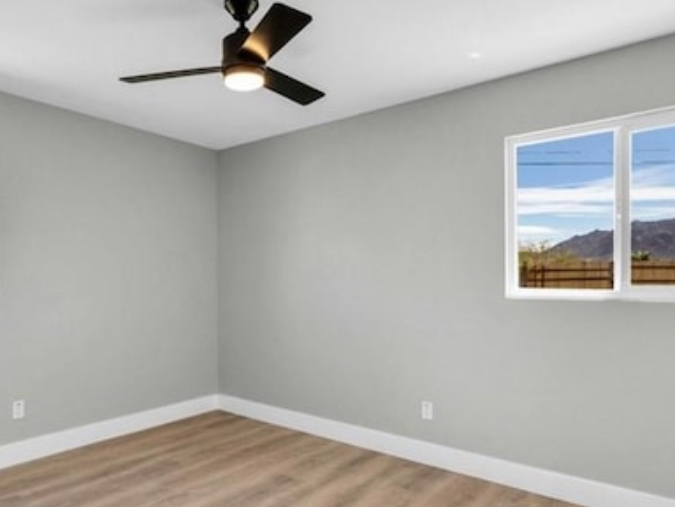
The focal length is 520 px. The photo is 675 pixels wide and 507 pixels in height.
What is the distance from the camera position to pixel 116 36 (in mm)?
2662

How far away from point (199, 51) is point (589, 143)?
2.33 metres

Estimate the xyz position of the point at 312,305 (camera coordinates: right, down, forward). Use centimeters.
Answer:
(-23, 45, 434)

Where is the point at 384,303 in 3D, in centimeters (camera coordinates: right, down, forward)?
(33, 38, 392)

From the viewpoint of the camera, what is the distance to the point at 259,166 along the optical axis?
472 cm

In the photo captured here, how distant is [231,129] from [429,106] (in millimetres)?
1640

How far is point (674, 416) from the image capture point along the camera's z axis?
2867 mm

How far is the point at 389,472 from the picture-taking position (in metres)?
3.44

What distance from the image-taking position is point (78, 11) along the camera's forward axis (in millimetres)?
2416

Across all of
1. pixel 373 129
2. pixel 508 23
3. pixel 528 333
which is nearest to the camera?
pixel 508 23

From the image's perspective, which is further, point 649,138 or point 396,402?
point 396,402

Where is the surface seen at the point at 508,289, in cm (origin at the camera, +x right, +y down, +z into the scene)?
(106, 24, 343)

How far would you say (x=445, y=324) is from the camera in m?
3.63

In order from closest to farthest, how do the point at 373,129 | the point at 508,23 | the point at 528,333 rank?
the point at 508,23
the point at 528,333
the point at 373,129

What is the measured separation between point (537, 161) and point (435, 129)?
0.70 meters

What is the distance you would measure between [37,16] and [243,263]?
2.73 metres

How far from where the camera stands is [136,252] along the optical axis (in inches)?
166

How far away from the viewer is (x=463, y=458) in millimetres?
3480

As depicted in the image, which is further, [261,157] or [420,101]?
[261,157]

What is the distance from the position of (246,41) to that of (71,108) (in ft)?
7.36

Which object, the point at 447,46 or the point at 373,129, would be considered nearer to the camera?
the point at 447,46

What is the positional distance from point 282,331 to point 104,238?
169 centimetres

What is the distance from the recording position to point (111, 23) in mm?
2540
